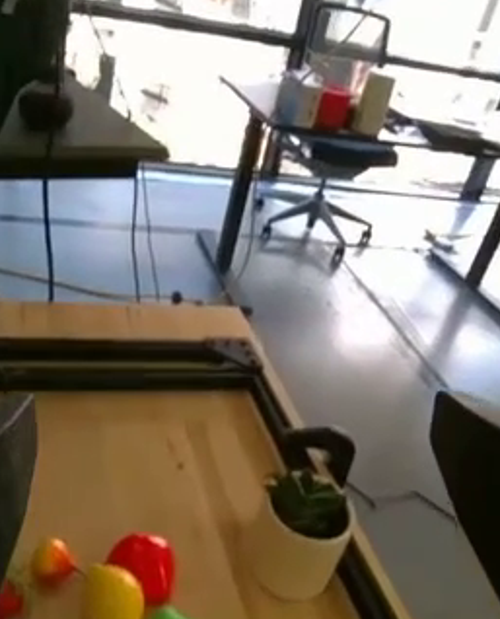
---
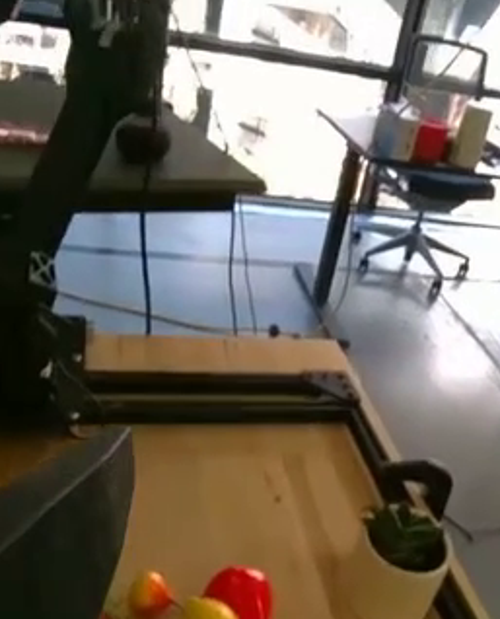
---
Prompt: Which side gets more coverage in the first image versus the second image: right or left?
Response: Right

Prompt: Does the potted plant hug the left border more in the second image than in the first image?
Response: No

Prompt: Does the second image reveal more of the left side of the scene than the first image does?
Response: Yes

